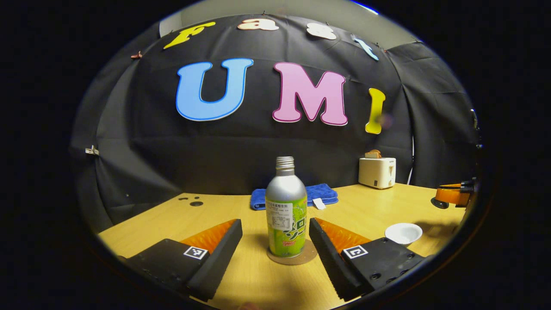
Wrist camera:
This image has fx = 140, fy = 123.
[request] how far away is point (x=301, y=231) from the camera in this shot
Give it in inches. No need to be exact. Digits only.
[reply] 7
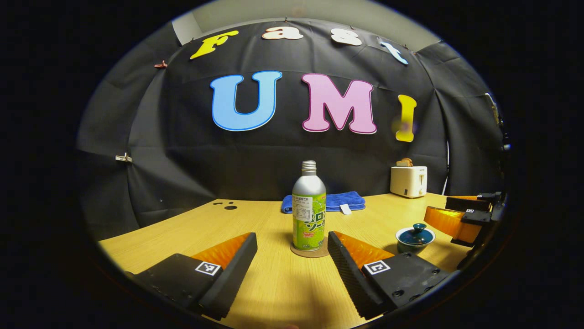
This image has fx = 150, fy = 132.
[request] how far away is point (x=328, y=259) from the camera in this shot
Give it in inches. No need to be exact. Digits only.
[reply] 9
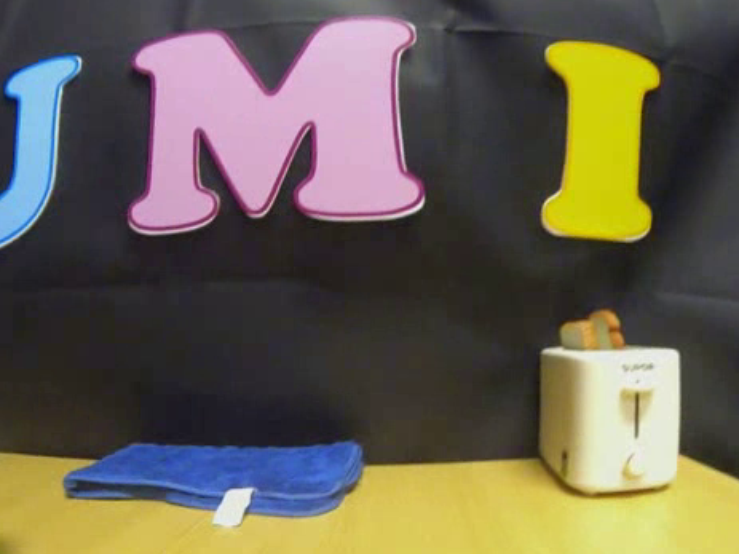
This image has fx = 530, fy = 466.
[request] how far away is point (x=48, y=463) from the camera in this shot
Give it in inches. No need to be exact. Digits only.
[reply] 25
